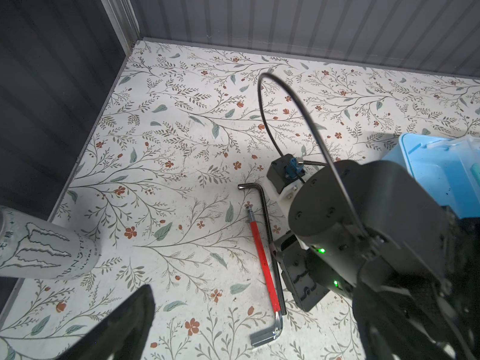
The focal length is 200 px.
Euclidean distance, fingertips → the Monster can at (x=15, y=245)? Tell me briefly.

It's 23.7cm.

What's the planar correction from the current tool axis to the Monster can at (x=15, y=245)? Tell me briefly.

Go 21.8cm to the left and 4.6cm down.

